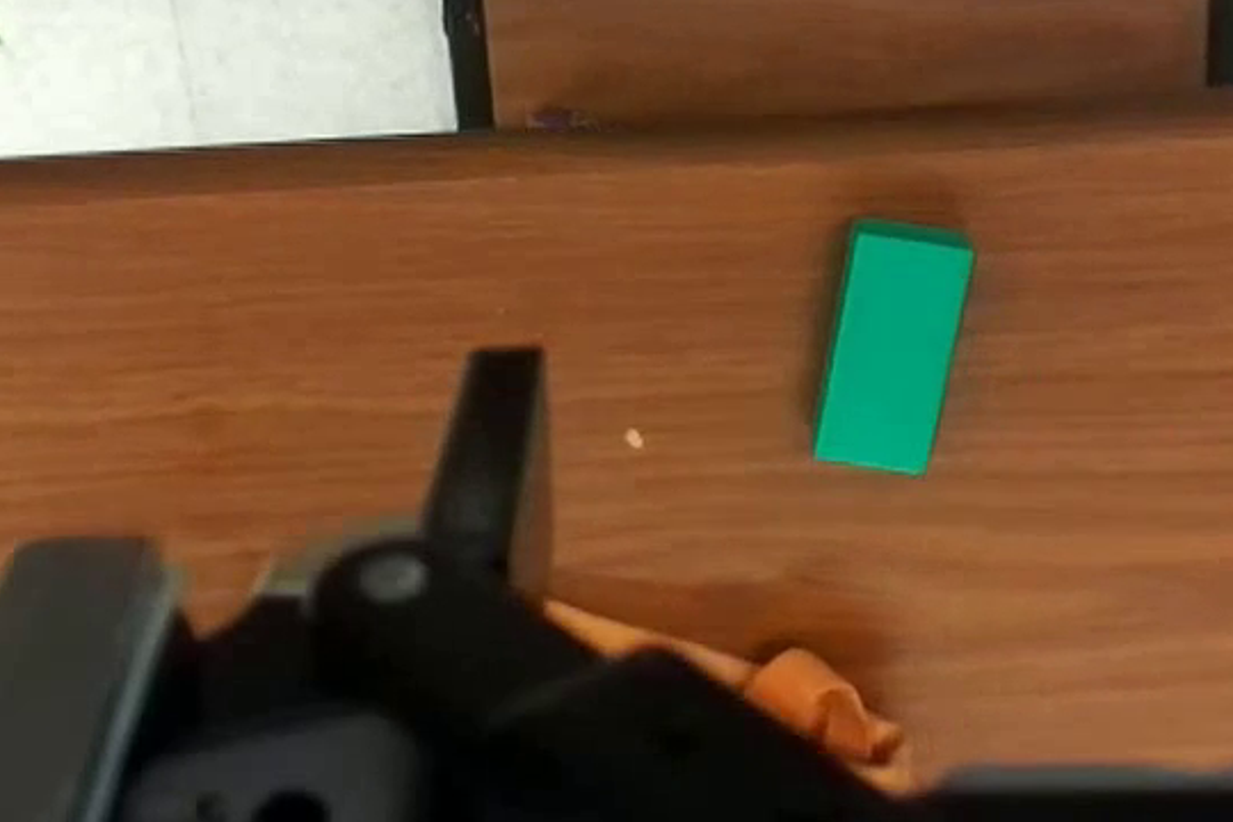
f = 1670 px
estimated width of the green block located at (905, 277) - 3.1 cm.
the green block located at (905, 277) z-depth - 41.5 cm.
